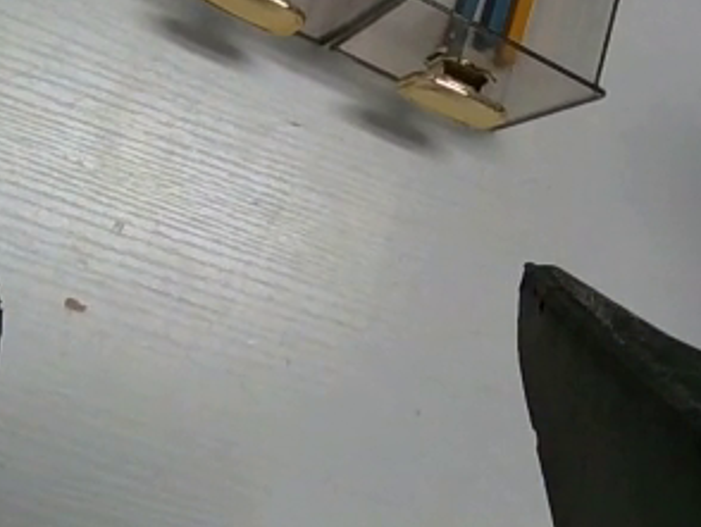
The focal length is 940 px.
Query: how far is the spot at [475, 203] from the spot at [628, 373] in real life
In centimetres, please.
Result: Estimated: 27.0 cm.
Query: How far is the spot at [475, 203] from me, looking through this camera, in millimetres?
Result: Roughly 369 mm from the viewpoint.
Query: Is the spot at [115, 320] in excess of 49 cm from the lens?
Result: No
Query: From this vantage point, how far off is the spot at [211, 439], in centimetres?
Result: About 32.2 cm from the camera.
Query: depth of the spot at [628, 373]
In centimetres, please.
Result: 10.3 cm.
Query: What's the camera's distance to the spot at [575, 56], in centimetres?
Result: It's about 34.4 cm away.
